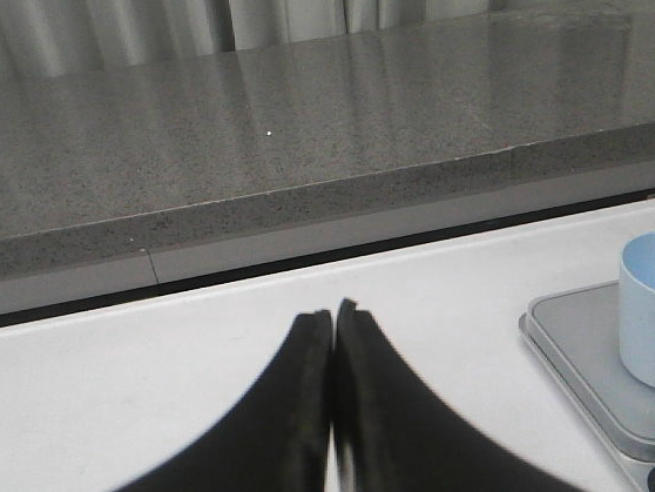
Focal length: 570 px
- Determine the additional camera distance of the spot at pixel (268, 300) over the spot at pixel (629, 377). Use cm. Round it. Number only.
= 17
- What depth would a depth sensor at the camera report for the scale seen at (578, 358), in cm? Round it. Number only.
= 41
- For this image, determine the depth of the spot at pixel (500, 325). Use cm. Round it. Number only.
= 49
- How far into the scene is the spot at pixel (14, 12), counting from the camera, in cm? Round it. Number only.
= 97
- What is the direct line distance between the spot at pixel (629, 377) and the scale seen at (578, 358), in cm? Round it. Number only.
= 3
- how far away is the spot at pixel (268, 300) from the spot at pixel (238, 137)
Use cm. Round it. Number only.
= 22
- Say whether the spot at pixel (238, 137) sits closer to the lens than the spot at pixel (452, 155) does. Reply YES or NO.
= NO.
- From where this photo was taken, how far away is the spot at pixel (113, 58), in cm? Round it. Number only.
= 105
